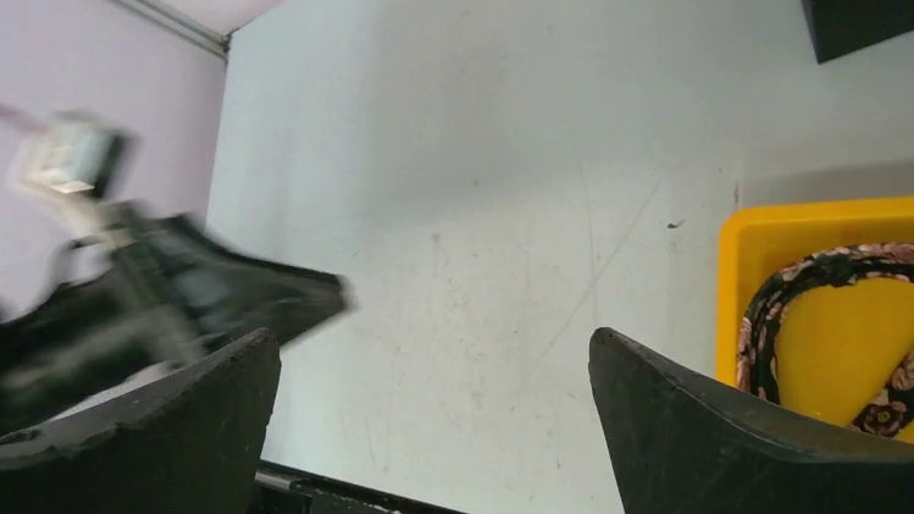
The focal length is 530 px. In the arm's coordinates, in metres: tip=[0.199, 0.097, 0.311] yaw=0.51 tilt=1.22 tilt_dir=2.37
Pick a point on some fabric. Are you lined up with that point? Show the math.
Fabric: at (909, 263)
Spot straight below the gripper: (697, 373)
Error right in the image ≈ 0.124 m
Error up in the image ≈ 0.050 m
Image right, in the arm's axes = (cos(yaw), sin(yaw)) = (cos(0.51), sin(0.51)) = (0.873, 0.488)
Image up, in the arm's axes = (-sin(yaw), cos(yaw)) = (-0.488, 0.873)
Move = error right × image right + error up × image up = 0.124 × (0.873, 0.488) + 0.050 × (-0.488, 0.873) = (0.084, 0.104) m
Target = tip + move = (0.199, 0.097) + (0.084, 0.104) = (0.283, 0.201) m
Distance to move = √(0.084² + 0.104²) = 0.134 m
Lined up (within 0.02 m)? 0.134 ≥ 0.02, so no
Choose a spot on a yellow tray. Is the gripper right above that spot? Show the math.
Yellow tray: at (854, 325)
Spot straight below the gripper: (697, 373)
Error right in the image ≈ 0.097 m
Error up in the image ≈ 0.025 m
Image right, in the arm's axes = (cos(yaw), sin(yaw)) = (cos(0.51), sin(0.51)) = (0.873, 0.488)
Image up, in the arm's axes = (-sin(yaw), cos(yaw)) = (-0.488, 0.873)
Move = error right × image right + error up × image up = 0.097 × (0.873, 0.488) + 0.025 × (-0.488, 0.873) = (0.072, 0.069) m
Target = tip + move = (0.199, 0.097) + (0.072, 0.069) = (0.271, 0.166) m
Distance to move = √(0.072² + 0.069²) = 0.100 m
Lined up (within 0.02 m)? 0.100 ≥ 0.02, so no
